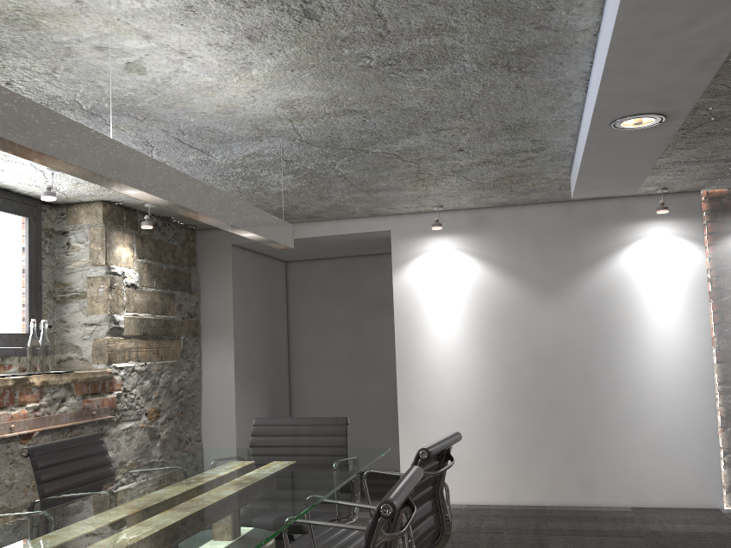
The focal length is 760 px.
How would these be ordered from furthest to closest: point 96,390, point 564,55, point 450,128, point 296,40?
point 96,390
point 450,128
point 564,55
point 296,40

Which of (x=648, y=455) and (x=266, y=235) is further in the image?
(x=648, y=455)

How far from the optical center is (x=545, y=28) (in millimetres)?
2467

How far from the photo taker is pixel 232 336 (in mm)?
6005

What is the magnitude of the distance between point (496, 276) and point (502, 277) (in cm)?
4

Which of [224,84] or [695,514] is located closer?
[224,84]

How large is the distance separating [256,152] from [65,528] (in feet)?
7.46

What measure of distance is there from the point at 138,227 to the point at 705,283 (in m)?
3.89

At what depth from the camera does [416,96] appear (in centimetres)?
308

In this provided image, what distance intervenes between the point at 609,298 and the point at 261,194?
253 cm

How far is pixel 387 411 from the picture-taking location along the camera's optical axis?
7063mm

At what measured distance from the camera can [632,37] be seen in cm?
222

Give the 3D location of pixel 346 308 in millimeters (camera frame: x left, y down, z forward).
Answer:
(185, 323, 7232)

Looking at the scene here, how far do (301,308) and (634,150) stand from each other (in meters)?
4.30

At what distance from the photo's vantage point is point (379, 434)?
706 cm

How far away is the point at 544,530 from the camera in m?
4.69

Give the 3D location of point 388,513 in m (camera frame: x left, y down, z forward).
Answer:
(-0.05, 0.50, 1.59)

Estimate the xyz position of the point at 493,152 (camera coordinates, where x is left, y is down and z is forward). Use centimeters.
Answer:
(-67, -64, 405)

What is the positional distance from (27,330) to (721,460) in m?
4.55

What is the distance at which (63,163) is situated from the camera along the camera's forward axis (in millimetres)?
1835

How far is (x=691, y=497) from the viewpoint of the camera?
204 inches

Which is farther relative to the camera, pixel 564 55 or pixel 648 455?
pixel 648 455

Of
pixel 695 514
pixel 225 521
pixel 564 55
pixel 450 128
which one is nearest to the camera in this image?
pixel 225 521
